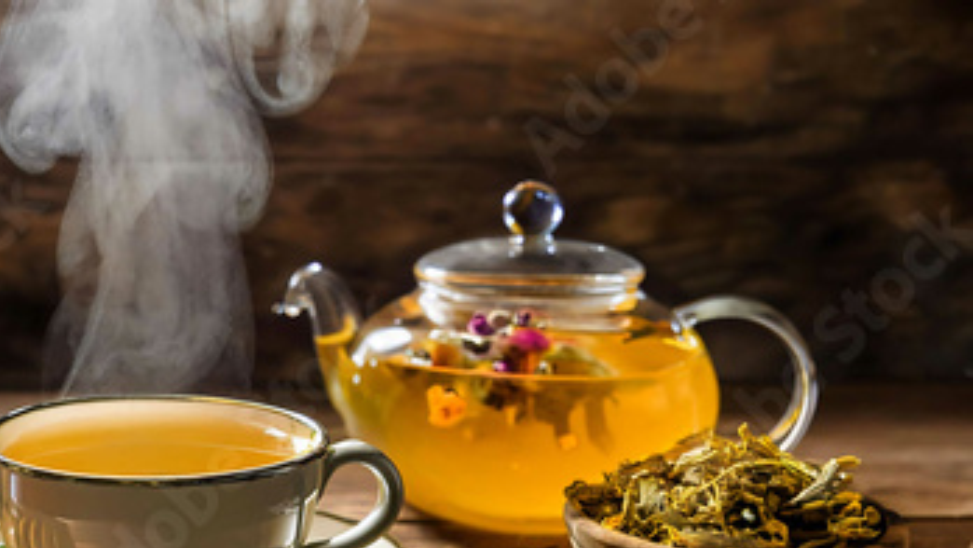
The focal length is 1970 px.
Length of the glass teapot?
(1) 4.0 inches (2) 6.9 inches
2
Depth reading at the teapot lid?
(1) 41.0 inches (2) 28.3 inches (3) 19.6 inches (4) 13.5 inches
2
What is the longest measurement of the teapot lid?
(1) 3.1 inches (2) 1.6 inches (3) 6.0 inches (4) 0.9 inches
1
From the camera's point of view, is the glass teapot or the white ceramic teacup farther away?
(1) the glass teapot (2) the white ceramic teacup
1
